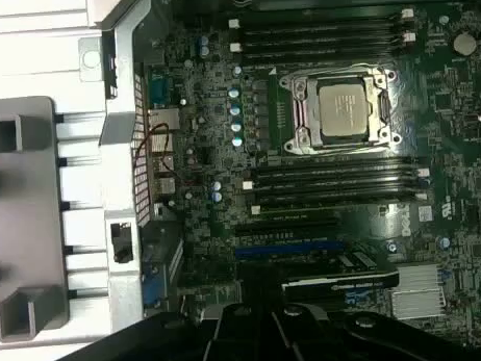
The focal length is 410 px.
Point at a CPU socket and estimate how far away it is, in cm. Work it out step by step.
Pixel: (340, 104)
Endpoints: (292, 113), (389, 107)
Size in the image = √((389 − 292)² + (113 − 107)²) = 97 px
Physical size ≈ 8.4 cm
Distance = focal length × physical size / size in the image = 410 × 8.4 / 97 = 35.5 cm
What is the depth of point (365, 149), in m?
0.355
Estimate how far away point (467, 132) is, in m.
0.361
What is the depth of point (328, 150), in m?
0.355
